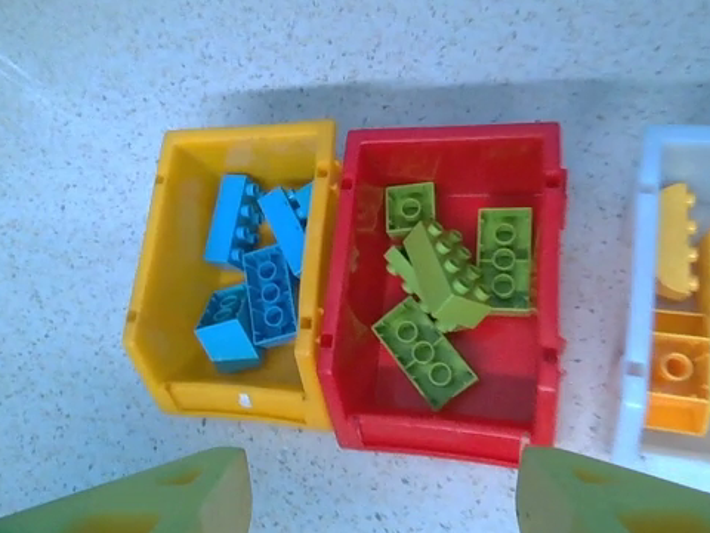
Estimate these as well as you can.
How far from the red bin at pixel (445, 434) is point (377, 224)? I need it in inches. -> About 5.2 inches.
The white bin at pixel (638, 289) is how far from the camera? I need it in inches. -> About 10.5 inches.
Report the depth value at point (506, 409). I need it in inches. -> About 13.4 inches.
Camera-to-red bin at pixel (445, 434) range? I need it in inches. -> About 12.2 inches.
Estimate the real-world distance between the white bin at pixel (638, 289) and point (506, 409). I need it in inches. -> About 4.4 inches.
